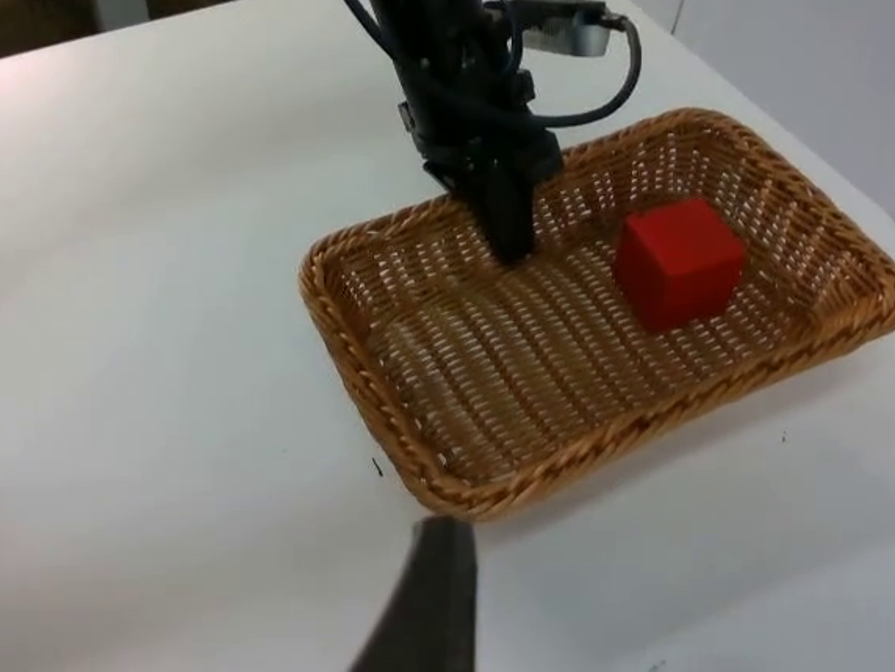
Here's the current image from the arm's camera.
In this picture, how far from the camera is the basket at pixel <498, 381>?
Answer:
about 59.8 centimetres
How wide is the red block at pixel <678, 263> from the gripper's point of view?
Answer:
about 8.2 centimetres
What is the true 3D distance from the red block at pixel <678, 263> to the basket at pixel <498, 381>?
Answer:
about 13.1 centimetres
